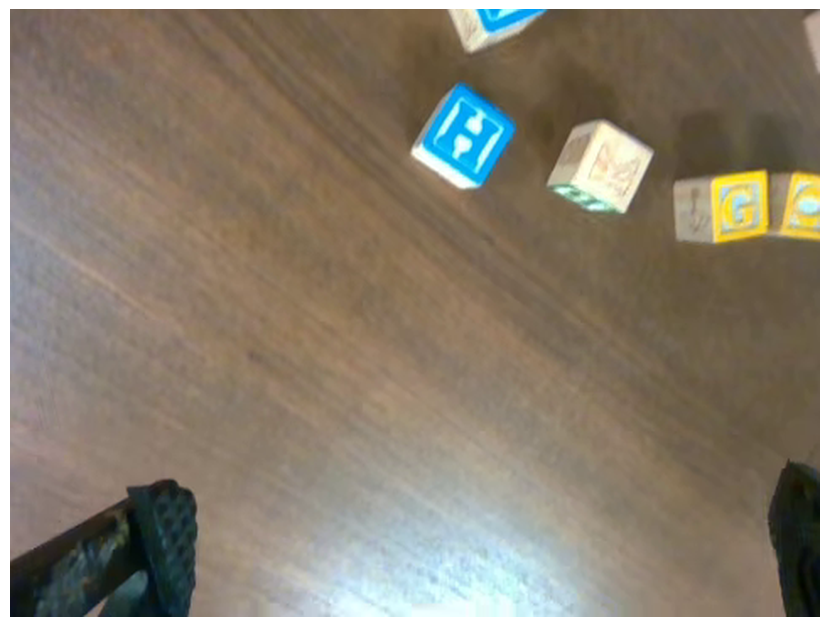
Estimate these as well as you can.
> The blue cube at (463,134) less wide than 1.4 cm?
No
